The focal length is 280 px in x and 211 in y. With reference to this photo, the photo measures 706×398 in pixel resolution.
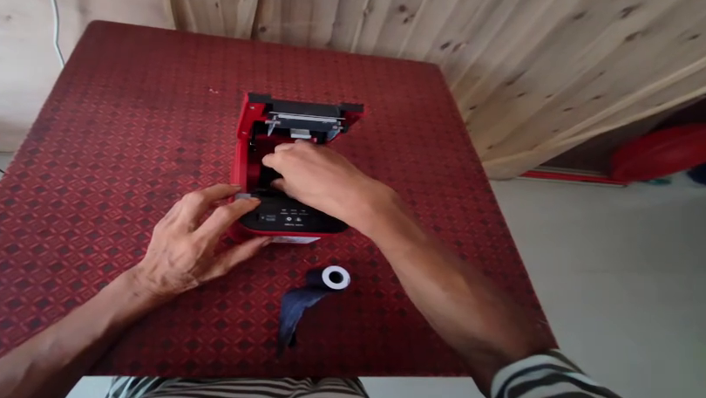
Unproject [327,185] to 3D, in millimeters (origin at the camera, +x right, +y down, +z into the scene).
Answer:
(-21, -16, 252)

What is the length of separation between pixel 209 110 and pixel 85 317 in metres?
0.399

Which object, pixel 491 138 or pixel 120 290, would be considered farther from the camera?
pixel 491 138

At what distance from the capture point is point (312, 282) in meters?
0.354

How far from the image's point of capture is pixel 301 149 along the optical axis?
0.890 ft

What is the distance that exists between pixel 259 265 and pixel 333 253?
0.336 feet

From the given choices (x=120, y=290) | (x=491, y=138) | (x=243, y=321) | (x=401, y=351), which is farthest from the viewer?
(x=491, y=138)

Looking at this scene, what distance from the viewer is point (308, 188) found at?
0.257 metres

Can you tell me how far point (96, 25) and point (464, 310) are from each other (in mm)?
738

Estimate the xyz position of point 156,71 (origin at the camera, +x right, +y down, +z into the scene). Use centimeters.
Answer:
(-31.3, -28.7, 38.7)

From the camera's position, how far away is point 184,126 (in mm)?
368

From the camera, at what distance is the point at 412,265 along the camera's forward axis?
267mm

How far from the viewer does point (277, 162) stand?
26.7 centimetres

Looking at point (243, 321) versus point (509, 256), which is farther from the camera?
point (509, 256)

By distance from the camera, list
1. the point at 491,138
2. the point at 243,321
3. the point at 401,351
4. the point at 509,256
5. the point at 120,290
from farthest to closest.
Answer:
the point at 491,138
the point at 509,256
the point at 401,351
the point at 243,321
the point at 120,290

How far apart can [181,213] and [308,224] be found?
0.405 ft

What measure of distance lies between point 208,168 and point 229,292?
0.220 m

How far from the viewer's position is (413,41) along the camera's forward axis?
30.48 inches

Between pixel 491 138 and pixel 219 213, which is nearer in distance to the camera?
pixel 219 213

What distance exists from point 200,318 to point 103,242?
163mm

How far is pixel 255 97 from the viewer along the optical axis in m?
0.250

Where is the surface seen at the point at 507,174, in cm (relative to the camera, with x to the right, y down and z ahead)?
(66.7, -15.3, 166.1)

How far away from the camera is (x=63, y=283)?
0.714 ft
